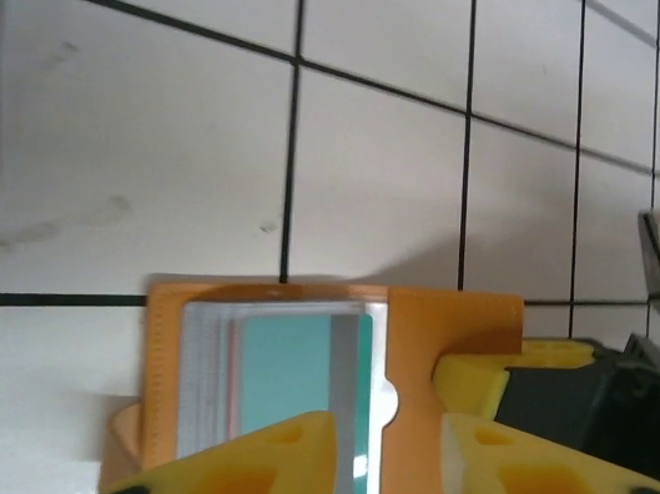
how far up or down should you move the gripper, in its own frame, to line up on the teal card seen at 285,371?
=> Shift 2.0 in down.
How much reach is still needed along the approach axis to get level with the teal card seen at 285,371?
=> Close to 3.1 in.
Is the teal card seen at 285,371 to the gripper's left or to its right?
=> It's left for the teal card seen at 285,371.
